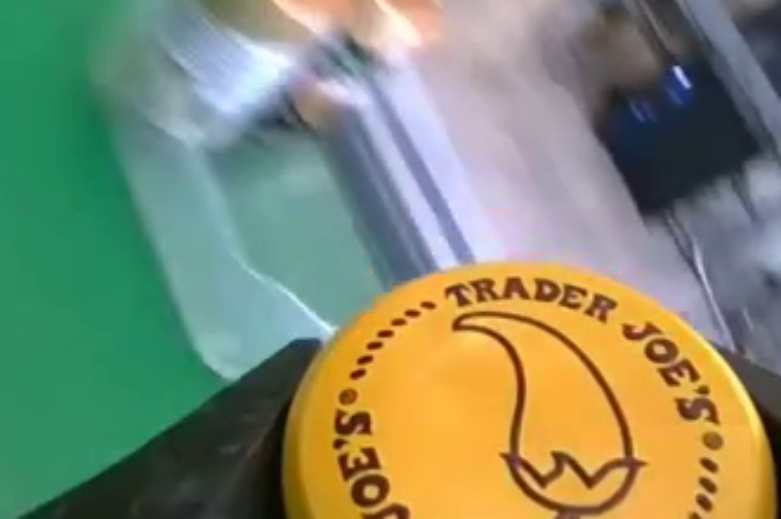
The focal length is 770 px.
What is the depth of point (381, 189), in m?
0.444
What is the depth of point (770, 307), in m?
2.913
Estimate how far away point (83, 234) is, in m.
0.329
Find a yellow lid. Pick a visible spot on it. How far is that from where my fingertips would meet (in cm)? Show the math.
Where the fingertips would meet: pixel (501, 370), depth ≈ 10.9 cm
Yellow lid: pixel (532, 482), depth ≈ 7.1 cm
Ahead = object depth - fingertip depth = 7.1 - 10.9 = -3.8 cm
Right of the fingertips ≈ -0.1 cm
Down from the fingertips ≈ 0.4 cm
Straight-line distance = sqrt(ahead^2 + right^2 + down^2) = sqrt((-3.8)^2 + (-0.1)^2 + 0.4^2) = 3.8 cm
